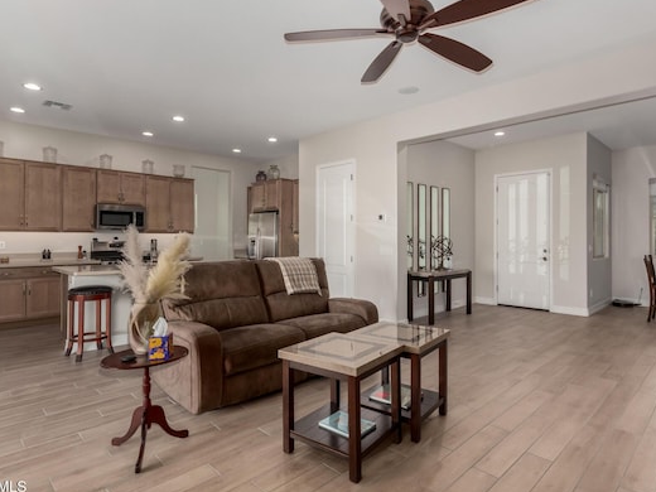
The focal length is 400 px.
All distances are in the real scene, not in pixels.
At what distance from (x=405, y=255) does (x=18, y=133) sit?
5791 mm

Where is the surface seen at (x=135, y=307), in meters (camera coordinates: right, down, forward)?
(-1.03, 0.33, 2.20)

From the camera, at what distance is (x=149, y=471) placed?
2158mm

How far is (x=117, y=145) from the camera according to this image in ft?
22.2

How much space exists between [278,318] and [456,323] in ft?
9.99

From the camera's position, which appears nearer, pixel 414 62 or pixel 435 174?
pixel 414 62

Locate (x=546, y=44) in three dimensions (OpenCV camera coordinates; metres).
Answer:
(1.87, -1.72, 3.37)

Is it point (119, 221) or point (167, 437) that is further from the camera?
point (119, 221)

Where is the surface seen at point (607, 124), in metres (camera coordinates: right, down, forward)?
(4.04, -1.76, 5.67)

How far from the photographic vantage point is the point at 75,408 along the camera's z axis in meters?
3.00

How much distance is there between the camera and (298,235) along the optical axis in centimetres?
740

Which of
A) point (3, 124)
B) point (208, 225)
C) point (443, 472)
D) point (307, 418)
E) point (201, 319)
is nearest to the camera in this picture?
point (443, 472)

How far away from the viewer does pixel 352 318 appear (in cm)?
380

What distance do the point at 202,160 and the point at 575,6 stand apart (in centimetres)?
656

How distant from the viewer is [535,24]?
3042mm

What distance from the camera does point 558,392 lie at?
3.15 metres

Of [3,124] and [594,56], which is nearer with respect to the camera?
[594,56]

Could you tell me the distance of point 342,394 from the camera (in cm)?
315

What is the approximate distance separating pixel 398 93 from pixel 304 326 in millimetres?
2823

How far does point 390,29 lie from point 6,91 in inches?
180

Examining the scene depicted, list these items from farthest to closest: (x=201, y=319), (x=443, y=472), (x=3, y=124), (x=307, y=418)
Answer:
(x=3, y=124) > (x=201, y=319) > (x=307, y=418) > (x=443, y=472)

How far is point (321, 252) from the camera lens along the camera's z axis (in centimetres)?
635

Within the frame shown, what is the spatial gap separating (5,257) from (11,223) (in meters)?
0.48
